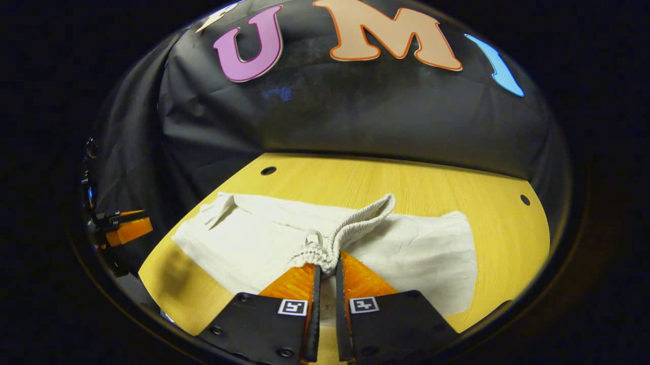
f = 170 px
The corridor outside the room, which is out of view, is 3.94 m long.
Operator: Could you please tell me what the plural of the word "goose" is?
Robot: The plural of "goose" is "geese".
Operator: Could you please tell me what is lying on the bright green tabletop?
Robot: The tabletop is actually yellowish wood; pale fabric lies on it.
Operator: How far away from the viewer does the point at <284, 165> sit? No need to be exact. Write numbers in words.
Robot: fifty-six centimetres
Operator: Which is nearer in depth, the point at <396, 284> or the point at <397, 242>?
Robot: the point at <396, 284>
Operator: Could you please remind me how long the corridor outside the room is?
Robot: The corridor outside the room is 3.94 m long.
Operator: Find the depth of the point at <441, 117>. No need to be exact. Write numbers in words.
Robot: thirty-four centimetres
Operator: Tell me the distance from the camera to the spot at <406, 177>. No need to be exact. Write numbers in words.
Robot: thirty-nine centimetres
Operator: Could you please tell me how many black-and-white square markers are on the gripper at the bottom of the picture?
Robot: Two markers.
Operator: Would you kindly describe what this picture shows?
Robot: A fisheye view shows a gripper with orange fingers at a piece of pale fabric on a wooden table, with large colourful letters on a dark backdrop behind.
